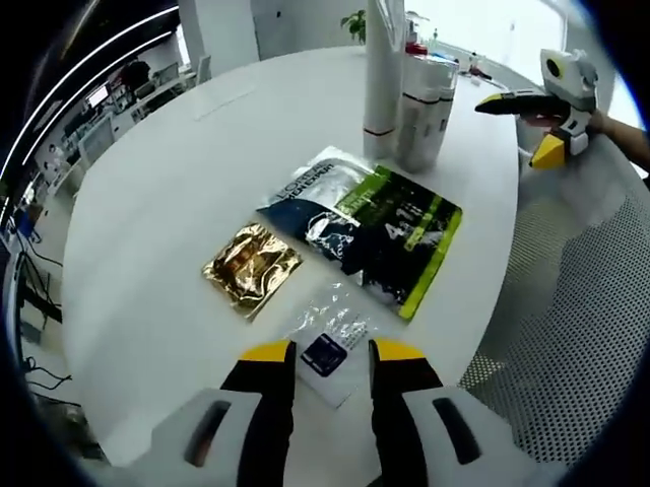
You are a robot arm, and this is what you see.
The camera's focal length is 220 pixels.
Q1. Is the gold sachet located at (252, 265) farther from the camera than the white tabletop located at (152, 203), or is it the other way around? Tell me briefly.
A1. The white tabletop, by depth.

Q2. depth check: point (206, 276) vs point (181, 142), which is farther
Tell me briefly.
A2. Point (181, 142) is deeper.

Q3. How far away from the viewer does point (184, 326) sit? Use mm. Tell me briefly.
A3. The camera is 133 mm from point (184, 326).

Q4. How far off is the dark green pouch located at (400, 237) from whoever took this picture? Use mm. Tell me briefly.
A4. Close to 163 mm.

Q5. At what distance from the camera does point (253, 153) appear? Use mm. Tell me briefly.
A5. About 243 mm.

